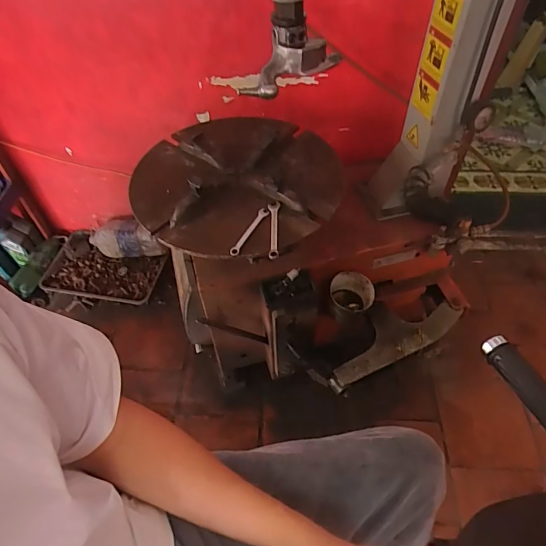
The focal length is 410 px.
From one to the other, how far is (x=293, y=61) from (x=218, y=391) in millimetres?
1202

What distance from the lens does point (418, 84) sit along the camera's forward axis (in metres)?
1.028

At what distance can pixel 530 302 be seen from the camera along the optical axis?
163.7cm

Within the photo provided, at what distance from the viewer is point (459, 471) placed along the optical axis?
128.3 centimetres

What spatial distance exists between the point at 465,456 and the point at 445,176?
2.874 feet

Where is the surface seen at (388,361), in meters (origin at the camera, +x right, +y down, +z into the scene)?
(0.327, 0.249, 1.157)

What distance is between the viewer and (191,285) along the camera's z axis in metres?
1.091

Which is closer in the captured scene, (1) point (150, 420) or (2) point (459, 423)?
(1) point (150, 420)

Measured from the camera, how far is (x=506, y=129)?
2.130 m

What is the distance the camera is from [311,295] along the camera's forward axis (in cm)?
110.5

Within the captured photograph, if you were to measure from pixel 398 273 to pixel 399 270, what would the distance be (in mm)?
11

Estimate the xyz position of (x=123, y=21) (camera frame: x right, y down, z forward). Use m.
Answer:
(-0.445, -0.749, 1.217)

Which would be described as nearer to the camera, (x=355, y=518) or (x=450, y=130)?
(x=355, y=518)

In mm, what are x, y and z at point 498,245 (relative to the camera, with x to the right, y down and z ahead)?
(1017, -124, 1849)

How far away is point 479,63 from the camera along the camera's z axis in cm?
90.1

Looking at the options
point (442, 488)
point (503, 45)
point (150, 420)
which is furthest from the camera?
point (503, 45)

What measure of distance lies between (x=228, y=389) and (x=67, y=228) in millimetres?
1010

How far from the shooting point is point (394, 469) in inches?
21.05

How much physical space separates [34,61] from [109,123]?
0.893 ft

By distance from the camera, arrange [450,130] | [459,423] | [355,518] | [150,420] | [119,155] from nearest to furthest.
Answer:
[150,420] < [355,518] < [450,130] < [459,423] < [119,155]

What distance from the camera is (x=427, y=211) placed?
1.195 m

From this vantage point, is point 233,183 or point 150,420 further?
point 233,183

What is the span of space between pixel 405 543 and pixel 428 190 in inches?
34.75
